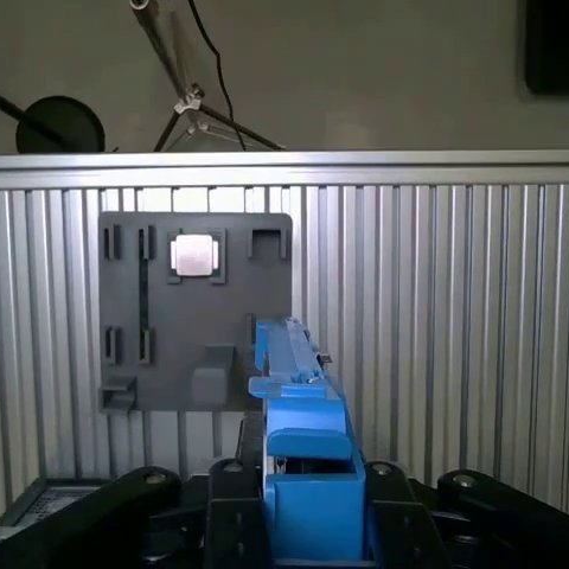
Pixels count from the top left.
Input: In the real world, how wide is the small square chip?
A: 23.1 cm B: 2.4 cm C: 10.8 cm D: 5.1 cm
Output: D
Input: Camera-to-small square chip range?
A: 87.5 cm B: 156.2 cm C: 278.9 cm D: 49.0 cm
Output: D
